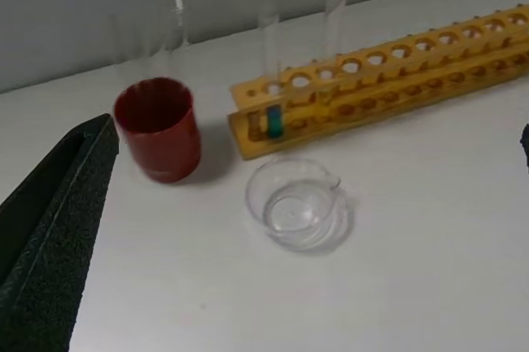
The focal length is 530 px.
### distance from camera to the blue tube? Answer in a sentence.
Its depth is about 575 mm.

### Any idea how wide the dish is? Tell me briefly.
96 mm

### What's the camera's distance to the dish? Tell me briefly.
Around 544 mm.

